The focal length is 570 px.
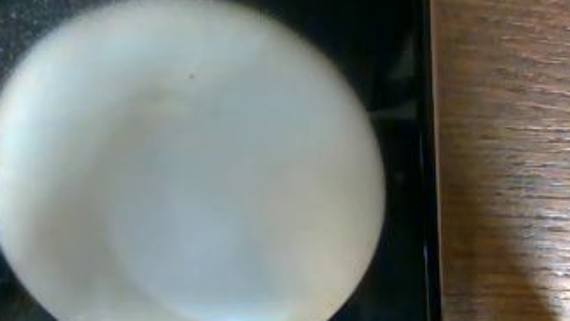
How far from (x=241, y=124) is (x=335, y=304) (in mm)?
33

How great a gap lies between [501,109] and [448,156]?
10mm

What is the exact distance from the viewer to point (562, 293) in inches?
3.72

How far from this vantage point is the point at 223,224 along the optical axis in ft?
0.28

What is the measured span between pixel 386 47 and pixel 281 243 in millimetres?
33

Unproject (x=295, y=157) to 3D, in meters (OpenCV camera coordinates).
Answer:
(0.002, 0.000, 0.084)

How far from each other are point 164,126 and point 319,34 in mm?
26

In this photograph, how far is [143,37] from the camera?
0.08 metres

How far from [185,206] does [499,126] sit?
49 millimetres

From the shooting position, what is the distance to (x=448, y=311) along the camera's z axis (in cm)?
9.5

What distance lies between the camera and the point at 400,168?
0.282 ft

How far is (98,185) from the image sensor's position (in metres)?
0.09

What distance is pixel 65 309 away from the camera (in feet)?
0.30

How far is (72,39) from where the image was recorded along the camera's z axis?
8.1 cm

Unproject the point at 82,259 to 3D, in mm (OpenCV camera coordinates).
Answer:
(-32, 16, 89)

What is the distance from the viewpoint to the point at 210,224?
87mm

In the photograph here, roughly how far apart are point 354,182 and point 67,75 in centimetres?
4.5

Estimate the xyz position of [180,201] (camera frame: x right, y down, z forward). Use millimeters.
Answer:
(-16, 6, 86)
